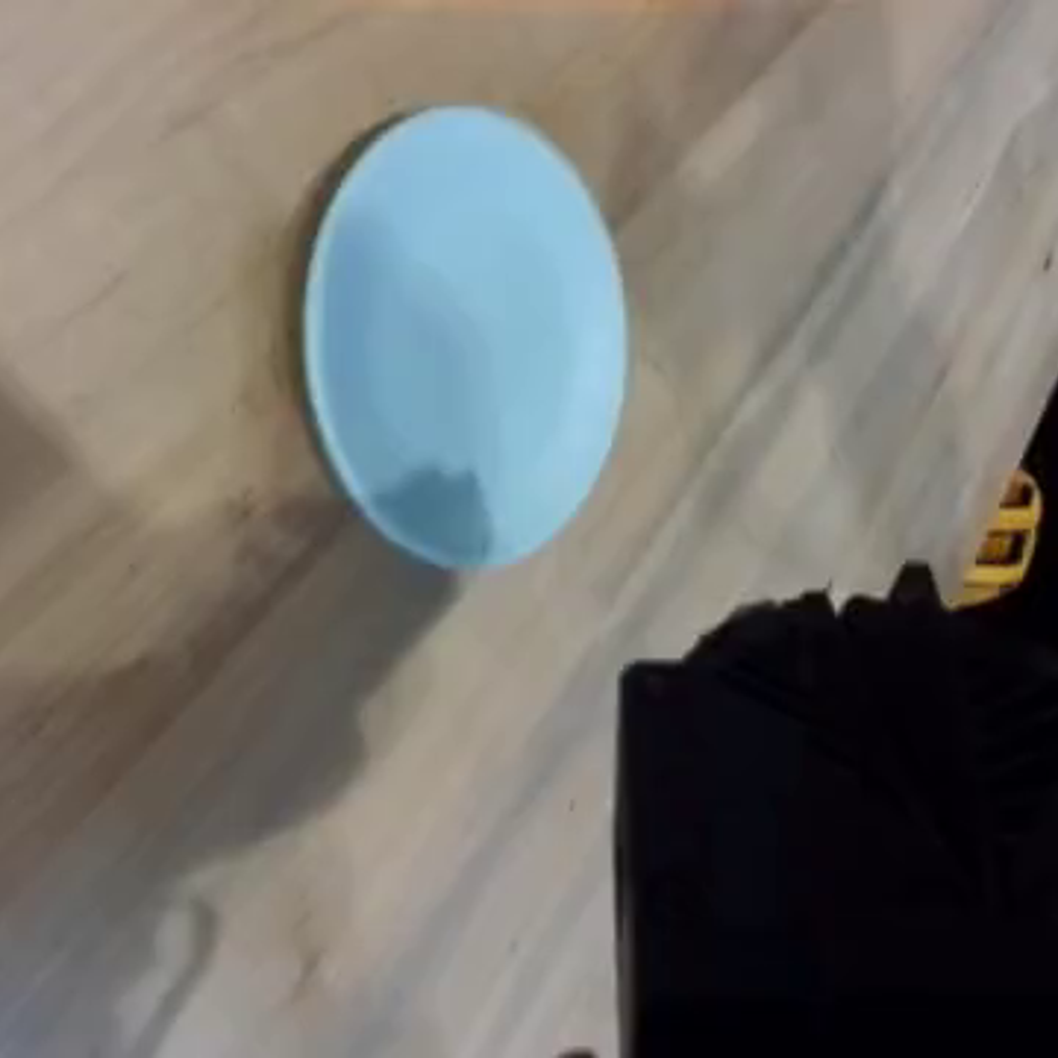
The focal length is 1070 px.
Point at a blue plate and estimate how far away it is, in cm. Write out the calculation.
Location: (465, 292)
Edge pixels: (454, 109), (476, 567)
Size in the image = √((476 - 454)² + (567 - 109)²) = 459 px
Physical size ≈ 11.4 cm
Depth = focal length · physical size / size in the image = 1070 · 11.4 / 459 = 26.6 cm
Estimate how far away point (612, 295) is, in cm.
31.4
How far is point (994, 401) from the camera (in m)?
0.599
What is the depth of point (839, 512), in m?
0.461
